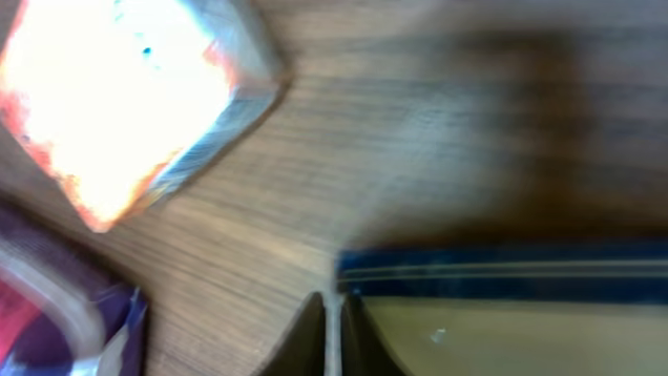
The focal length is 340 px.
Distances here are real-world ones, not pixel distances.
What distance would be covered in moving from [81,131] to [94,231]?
8.4 centimetres

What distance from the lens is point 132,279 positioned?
14.2cm

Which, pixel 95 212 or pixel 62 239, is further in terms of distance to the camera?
pixel 62 239

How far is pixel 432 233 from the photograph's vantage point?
0.084 meters

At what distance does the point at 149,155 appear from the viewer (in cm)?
8.0

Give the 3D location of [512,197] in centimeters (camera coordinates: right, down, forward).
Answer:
(3.9, 0.2, 7.5)

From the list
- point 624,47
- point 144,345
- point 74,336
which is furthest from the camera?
point 144,345

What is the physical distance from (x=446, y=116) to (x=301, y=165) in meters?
0.040

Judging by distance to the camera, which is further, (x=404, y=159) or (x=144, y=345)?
(x=144, y=345)

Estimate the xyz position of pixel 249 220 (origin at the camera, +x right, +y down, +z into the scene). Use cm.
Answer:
(-2.6, 1.0, 10.7)

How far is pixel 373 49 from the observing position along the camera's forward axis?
0.256 feet

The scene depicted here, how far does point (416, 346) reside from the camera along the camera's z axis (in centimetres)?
9.3

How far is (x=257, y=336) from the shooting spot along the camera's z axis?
11.9cm

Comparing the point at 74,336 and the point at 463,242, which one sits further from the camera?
the point at 74,336

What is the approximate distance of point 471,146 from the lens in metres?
0.075

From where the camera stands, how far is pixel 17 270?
12.9cm

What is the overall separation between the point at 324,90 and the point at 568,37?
0.169 feet

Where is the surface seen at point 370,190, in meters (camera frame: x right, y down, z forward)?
(0.009, 0.001, 0.088)

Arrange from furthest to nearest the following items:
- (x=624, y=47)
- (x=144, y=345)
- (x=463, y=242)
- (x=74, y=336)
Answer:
1. (x=144, y=345)
2. (x=74, y=336)
3. (x=463, y=242)
4. (x=624, y=47)

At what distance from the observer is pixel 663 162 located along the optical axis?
0.206 feet

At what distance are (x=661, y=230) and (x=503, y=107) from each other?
37mm

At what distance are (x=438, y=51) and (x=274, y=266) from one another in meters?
0.076
